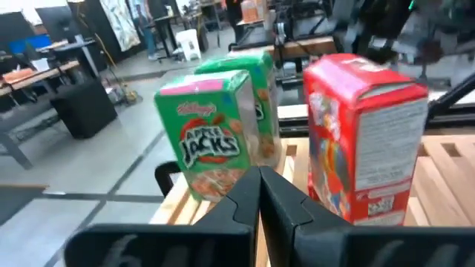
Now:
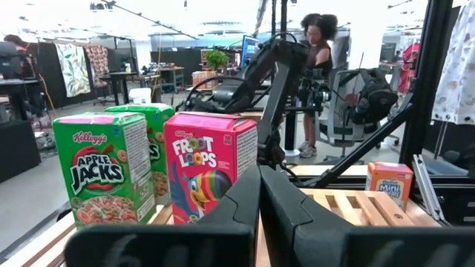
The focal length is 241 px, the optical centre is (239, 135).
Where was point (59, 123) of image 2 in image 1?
[160, 96]
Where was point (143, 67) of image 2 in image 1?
[184, 7]
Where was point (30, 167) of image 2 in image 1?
[110, 121]
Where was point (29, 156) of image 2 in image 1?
[106, 113]
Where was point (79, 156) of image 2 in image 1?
[187, 129]
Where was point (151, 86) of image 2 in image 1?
[195, 26]
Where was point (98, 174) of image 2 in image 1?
[209, 147]
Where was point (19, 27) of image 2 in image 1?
out of view
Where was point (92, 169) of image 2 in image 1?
[202, 142]
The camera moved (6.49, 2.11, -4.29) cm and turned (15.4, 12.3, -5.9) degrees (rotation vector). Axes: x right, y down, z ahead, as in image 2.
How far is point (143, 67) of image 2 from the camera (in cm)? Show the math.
In image 1: (184, 7)
Lens distortion: small
With the camera's turn undone = (184, 7) rotated by (-15.4, -12.3, 5.9) degrees = (145, 69)
Disparity in x = 145 - 143 = 2 px, too small to triangulate
Depth by eye ≈ 485.4 cm
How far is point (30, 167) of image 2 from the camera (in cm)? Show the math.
In image 1: (110, 121)
Lens distortion: small
With the camera's turn undone = (110, 121) rotated by (-15.4, -12.3, 5.9) degrees = (30, 171)
Disparity in y = 171 - 167 = 4 px, too small to triangulate
Depth by eye ≈ 277.9 cm
